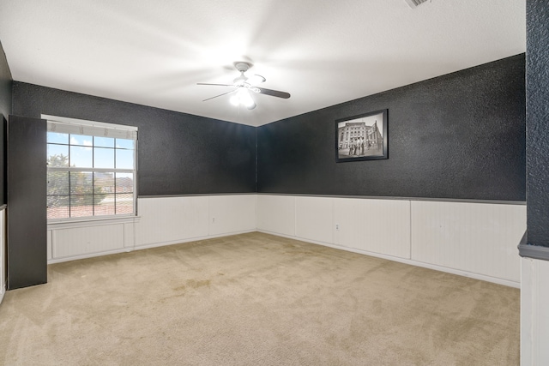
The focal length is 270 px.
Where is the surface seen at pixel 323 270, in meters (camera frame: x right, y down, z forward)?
(0.63, 1.12, 3.43)

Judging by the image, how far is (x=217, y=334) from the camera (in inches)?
78.0

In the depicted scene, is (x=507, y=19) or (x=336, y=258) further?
(x=336, y=258)

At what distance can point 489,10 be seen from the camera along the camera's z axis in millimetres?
2137

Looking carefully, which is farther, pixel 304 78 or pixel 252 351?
pixel 304 78

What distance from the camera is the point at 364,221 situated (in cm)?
420

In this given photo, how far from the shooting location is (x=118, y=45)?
2.68 metres

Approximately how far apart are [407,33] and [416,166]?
1.83m

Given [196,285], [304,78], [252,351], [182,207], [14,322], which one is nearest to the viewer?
[252,351]

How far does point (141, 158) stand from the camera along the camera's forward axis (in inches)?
185

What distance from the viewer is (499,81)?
298cm

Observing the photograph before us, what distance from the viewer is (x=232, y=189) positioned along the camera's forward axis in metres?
5.95

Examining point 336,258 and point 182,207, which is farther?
point 182,207

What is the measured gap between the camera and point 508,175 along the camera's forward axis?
293 centimetres

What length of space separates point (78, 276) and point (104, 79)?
252cm

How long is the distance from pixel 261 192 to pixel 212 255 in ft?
7.68

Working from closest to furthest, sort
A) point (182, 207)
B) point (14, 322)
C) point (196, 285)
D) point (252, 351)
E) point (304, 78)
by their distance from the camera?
point (252, 351) → point (14, 322) → point (196, 285) → point (304, 78) → point (182, 207)

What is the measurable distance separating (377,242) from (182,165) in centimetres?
375

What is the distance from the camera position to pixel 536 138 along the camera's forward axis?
3.57 ft

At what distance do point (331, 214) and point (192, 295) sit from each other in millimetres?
2774

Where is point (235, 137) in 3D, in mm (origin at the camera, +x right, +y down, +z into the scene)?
(-874, -1018, 6008)

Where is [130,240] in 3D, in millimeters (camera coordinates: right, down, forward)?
(-2420, 968, 4520)

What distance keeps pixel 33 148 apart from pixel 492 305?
16.2 feet
